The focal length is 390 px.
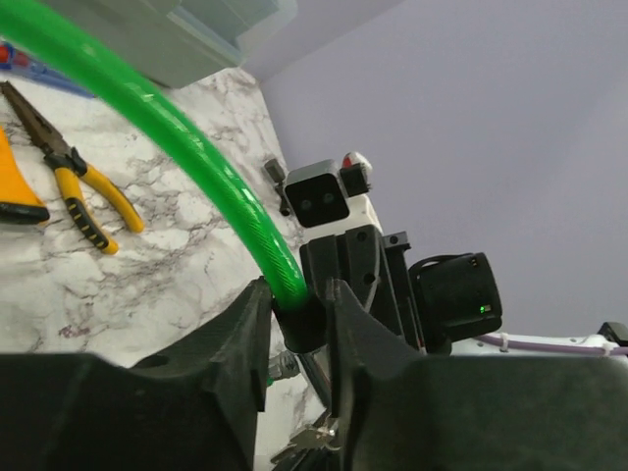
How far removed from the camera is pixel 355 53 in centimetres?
86.1

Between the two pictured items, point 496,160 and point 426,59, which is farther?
point 426,59

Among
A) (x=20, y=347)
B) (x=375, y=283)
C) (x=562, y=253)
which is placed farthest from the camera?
(x=562, y=253)

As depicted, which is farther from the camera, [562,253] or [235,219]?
[562,253]

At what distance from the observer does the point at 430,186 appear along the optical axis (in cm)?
79.7

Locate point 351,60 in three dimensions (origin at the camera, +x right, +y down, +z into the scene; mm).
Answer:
(78, -406, 864)

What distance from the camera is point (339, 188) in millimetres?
281

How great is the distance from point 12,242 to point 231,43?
352 mm

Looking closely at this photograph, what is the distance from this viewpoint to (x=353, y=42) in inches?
34.00

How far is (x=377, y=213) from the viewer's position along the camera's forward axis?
0.833 meters

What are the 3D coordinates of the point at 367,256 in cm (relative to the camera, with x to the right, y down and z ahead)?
(3.2, 1.0, 24.7)

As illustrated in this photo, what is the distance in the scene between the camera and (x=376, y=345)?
0.082 metres

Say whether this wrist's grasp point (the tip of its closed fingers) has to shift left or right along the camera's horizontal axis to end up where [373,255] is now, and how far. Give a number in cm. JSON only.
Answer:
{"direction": "right", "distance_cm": 4.3}

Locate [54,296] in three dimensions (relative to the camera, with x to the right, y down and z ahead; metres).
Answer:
(-0.203, 0.044, 0.293)

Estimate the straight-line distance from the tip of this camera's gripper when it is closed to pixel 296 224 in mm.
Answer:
662

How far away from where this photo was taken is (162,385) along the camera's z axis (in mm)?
50

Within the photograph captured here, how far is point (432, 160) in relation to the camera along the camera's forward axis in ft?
2.614

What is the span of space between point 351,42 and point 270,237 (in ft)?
2.843

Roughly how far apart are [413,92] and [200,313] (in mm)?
642

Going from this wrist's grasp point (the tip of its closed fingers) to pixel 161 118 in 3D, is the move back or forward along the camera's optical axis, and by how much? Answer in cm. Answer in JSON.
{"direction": "back", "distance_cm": 4.8}

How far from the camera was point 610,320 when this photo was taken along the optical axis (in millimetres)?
681

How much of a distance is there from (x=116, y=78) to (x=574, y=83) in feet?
2.782

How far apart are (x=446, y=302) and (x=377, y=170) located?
55.6 cm

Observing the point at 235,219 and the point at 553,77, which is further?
the point at 553,77

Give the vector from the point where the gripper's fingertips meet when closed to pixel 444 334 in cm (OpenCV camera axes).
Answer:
(11.5, 6.1, 17.8)

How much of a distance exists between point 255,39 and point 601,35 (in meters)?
0.638

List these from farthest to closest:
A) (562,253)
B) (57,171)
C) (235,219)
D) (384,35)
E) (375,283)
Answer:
(384,35) → (562,253) → (57,171) → (375,283) → (235,219)
